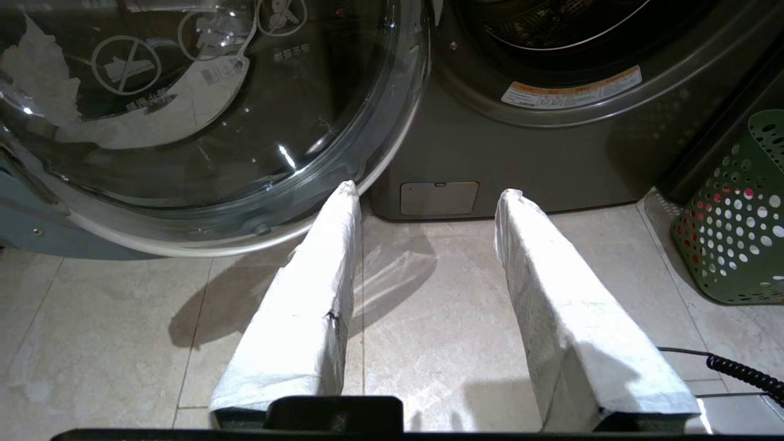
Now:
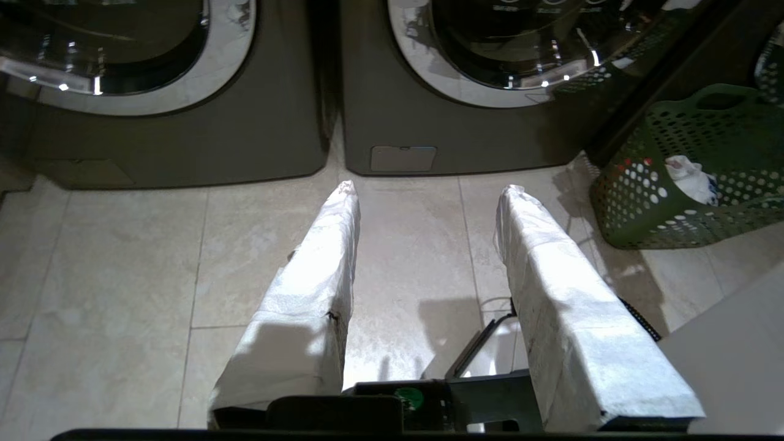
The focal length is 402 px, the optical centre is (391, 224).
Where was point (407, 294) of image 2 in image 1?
[449, 364]
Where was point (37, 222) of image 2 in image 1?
[28, 279]
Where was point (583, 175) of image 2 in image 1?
[659, 215]
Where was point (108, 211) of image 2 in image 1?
[104, 266]
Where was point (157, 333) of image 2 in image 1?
[137, 414]
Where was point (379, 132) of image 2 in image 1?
[409, 165]
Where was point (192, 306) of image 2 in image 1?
[182, 379]
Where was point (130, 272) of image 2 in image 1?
[118, 336]
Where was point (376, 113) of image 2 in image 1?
[404, 140]
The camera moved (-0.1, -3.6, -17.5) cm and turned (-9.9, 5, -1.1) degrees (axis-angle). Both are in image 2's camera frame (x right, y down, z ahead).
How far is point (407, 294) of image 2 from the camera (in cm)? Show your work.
Same point in image 1: (449, 364)
Lens distortion: small
Without the rotation = (449, 364) rotated by (9.9, -5, 1.1) degrees = (410, 290)
Disparity in y = 290 - 294 = -4 px, too small to triangulate
Depth ~ 98.2 cm
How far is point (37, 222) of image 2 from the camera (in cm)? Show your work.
Same point in image 1: (28, 279)
Lens distortion: small
Without the rotation = (28, 279) rotated by (9.9, -5, 1.1) degrees = (-38, 203)
Disparity in x = -38 - 37 = -75 px
Pixels from centre = -38 - 391 = -429 px
Depth = (focal length * move right - pixels from centre * move ahead) / disparity = (402 * (-0.1) - (-429) * (-17.5)) / (-75) = (-40.2 - 7507.5) / (-75) = -7547.7 / (-75) = 100.6 cm
